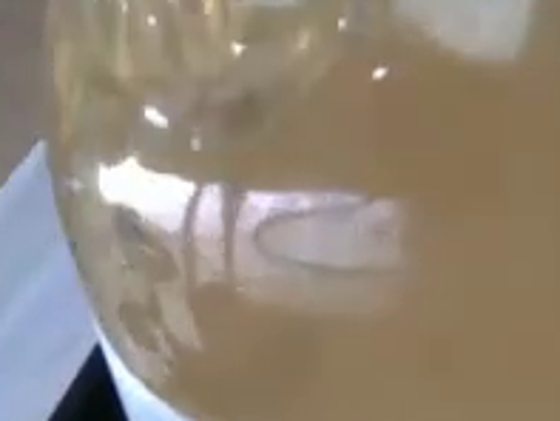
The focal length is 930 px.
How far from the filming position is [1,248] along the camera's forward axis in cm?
17.3

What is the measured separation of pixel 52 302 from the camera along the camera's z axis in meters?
0.18

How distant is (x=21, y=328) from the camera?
17.1cm

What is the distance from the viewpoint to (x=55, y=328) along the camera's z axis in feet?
0.59

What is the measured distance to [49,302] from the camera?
0.574ft
